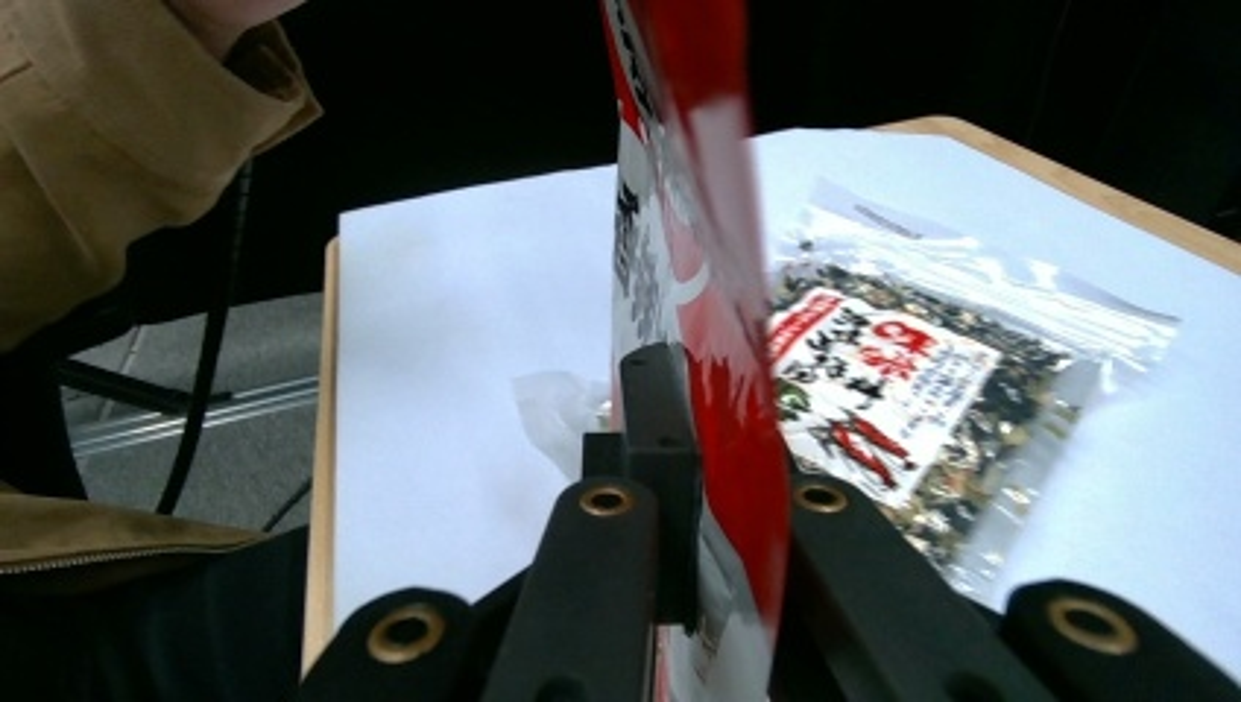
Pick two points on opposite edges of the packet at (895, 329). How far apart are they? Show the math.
Real span ≈ 18.2 cm
Edge pixels: (783, 246), (1059, 450)
Span in the image = √((1059 − 783)² + (450 − 246)²) = 343 px
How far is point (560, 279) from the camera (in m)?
0.40
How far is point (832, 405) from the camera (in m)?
0.28
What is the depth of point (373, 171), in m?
1.13
